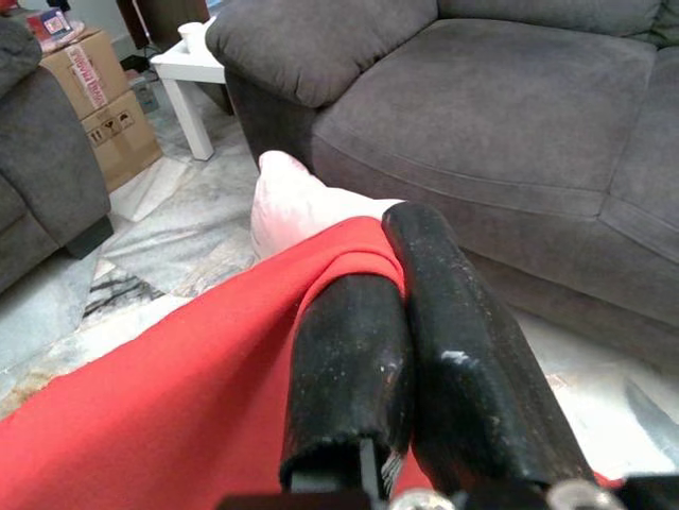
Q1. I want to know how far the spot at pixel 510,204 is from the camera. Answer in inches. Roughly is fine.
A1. Its depth is about 26 in.

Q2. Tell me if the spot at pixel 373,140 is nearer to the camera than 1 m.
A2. yes

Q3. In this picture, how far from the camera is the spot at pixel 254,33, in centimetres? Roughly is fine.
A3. Around 73 cm.

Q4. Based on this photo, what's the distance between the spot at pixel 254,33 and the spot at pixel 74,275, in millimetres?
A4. ~800 mm

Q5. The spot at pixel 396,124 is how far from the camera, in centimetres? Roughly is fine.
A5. 72 cm, roughly.

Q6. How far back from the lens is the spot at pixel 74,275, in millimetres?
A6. The depth is 1114 mm.

